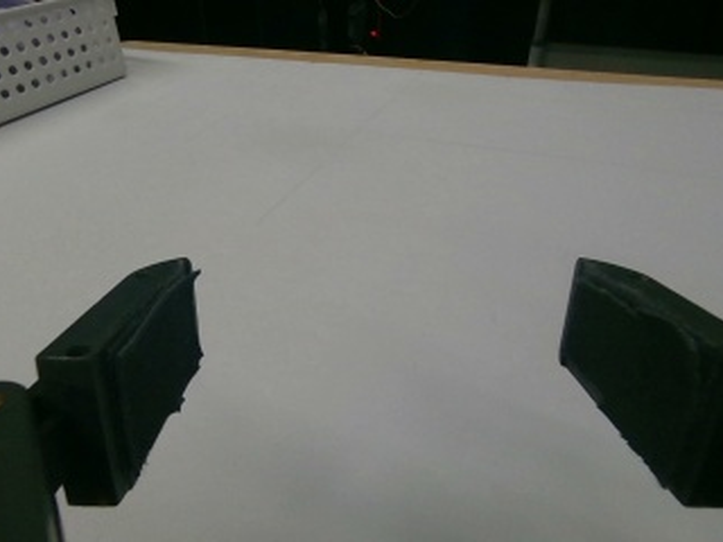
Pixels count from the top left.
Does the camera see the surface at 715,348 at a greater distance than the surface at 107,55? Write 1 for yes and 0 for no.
0

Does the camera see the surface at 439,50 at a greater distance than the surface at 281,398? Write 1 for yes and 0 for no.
1

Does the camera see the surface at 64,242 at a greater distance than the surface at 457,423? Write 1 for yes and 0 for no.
1

